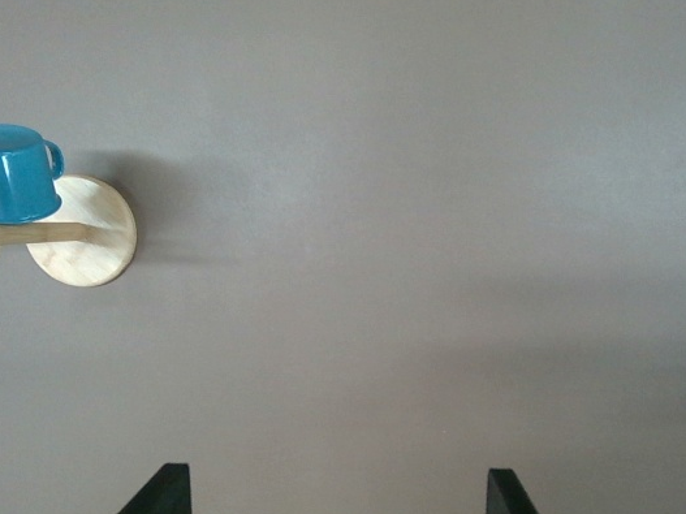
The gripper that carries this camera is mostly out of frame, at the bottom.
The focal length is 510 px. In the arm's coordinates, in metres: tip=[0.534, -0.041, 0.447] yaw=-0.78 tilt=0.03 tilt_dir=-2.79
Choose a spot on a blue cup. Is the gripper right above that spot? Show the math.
Blue cup: pixel (9, 173)
Going straight down, the gripper lands at: (367, 314)
Error right in the picture ≈ -0.308 m
Error up in the picture ≈ 0.151 m
Picture right, in the arm's axes = (cos(yaw), sin(yaw)) = (cos(-0.78), sin(-0.78)) = (0.711, -0.703)
Picture up, in the arm's axes = (-sin(yaw), cos(yaw)) = (0.703, 0.711)
Move = error right · picture right + error up · picture up = -0.308 · (0.711, -0.703) + 0.151 · (0.703, 0.711) = (-0.113, 0.324) m
New position = tip + move = (0.534, -0.041) + (-0.113, 0.324) = (0.421, 0.283) m
Distance to move = √((-0.113)² + 0.324²) = 0.343 m
Lined up (within 0.02 m)? 0.343 ≥ 0.02, so no
